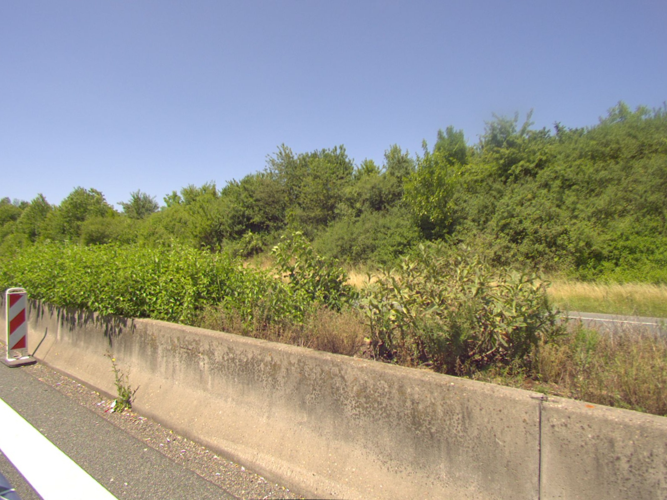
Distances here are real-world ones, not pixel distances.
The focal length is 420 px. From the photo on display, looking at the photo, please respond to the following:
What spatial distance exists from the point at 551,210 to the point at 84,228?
55573 mm

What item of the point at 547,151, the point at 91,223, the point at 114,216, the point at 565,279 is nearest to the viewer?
the point at 565,279

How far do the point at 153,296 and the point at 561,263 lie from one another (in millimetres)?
22052

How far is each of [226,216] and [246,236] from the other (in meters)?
3.48

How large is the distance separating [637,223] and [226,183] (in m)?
43.8

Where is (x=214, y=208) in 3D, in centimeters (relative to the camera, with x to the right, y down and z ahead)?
(-1307, -444, 4460)

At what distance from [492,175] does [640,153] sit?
24.7ft

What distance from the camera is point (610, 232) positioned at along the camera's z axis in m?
21.1

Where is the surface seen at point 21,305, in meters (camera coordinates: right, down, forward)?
(-5.22, 0.90, 6.57)

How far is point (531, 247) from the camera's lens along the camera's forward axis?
895 inches

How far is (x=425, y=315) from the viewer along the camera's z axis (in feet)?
46.3

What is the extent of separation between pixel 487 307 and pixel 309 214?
20.9 metres

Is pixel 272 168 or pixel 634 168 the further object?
pixel 272 168

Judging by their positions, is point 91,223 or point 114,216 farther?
point 114,216

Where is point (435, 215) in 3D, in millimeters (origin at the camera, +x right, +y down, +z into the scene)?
(6270, -2094, 26378)

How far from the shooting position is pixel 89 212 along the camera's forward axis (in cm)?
6828

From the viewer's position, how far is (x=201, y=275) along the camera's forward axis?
175 inches

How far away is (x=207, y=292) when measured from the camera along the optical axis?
14.6 ft

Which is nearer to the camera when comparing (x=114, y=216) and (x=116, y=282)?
(x=116, y=282)

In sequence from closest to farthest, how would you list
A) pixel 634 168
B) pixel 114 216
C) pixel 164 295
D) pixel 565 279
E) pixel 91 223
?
pixel 164 295 → pixel 565 279 → pixel 634 168 → pixel 91 223 → pixel 114 216

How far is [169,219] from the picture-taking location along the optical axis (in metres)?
50.7

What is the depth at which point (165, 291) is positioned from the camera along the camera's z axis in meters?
4.23

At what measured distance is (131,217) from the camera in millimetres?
64327
